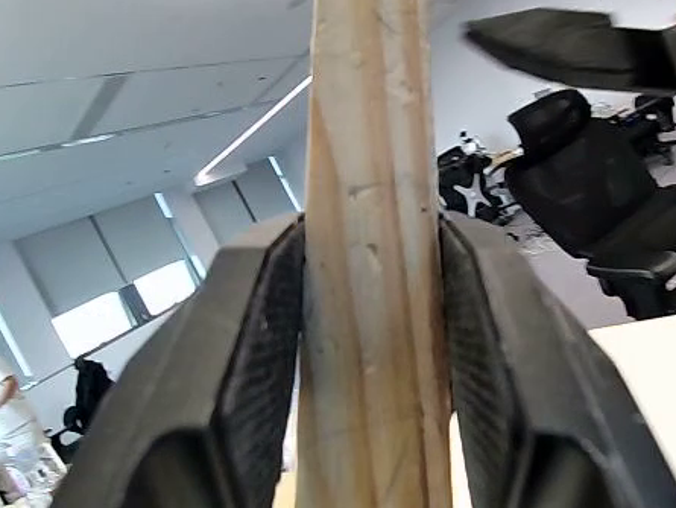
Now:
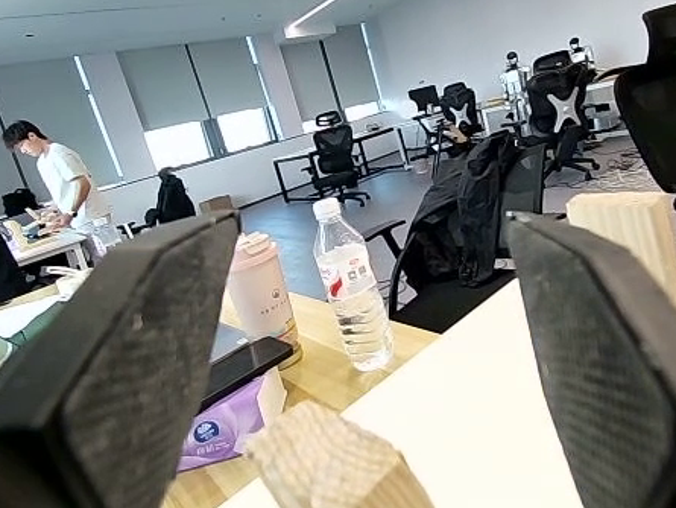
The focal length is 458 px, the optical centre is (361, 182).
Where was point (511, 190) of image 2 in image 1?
hidden
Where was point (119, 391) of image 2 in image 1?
on the gripper
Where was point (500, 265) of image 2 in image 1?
hidden
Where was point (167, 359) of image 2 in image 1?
on the gripper
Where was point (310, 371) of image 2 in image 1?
out of view
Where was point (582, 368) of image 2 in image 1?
on the gripper
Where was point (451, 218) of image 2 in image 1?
hidden
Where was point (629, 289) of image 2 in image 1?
on the gripper
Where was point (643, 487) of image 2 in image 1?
on the gripper
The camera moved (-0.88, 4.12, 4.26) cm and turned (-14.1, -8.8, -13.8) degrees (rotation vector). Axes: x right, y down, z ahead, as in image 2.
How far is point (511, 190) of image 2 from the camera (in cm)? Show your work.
Same point in image 1: hidden, so can't triangulate
Depth ≈ 124.8 cm
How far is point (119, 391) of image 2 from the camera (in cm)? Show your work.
Same point in image 1: it moves with the camera, so can't triangulate
Depth ≈ 5.7 cm
